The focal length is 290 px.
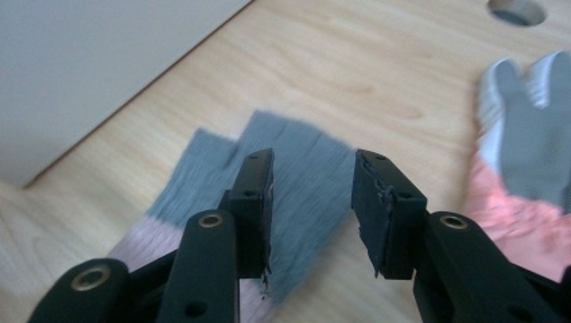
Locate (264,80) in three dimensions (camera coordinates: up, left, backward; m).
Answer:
(0.068, 0.016, -0.241)

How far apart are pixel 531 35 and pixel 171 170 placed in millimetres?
321

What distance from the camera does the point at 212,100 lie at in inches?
9.12

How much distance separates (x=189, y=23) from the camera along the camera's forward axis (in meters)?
0.241

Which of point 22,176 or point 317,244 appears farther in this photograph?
point 22,176

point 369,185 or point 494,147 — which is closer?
point 369,185

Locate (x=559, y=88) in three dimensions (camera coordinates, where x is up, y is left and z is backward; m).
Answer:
(0.049, -0.182, -0.192)

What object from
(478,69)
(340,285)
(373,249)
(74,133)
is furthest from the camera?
(478,69)

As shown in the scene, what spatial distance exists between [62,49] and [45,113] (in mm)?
43

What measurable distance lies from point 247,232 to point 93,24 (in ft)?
0.605

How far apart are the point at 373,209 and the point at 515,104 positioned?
164 millimetres

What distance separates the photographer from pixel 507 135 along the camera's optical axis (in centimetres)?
17.2

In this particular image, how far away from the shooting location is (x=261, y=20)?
10.96 inches

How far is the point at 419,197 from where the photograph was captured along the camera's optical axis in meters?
0.074

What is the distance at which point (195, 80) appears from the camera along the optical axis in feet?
0.797

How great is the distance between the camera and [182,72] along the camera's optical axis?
0.248 m

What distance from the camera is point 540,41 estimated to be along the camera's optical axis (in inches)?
9.87

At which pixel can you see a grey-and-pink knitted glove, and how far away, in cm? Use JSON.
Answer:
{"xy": [303, 175], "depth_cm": 18.8}
